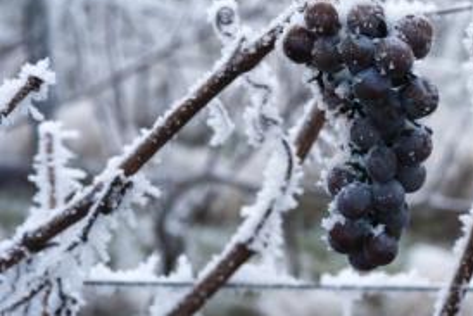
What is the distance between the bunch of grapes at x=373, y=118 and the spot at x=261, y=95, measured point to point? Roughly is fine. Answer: 7in
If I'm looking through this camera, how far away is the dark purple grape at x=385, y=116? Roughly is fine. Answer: 21in
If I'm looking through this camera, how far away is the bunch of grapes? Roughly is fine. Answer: 21in
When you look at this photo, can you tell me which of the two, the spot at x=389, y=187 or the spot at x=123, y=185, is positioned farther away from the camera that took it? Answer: the spot at x=123, y=185
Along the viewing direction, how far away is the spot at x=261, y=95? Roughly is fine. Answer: 27in
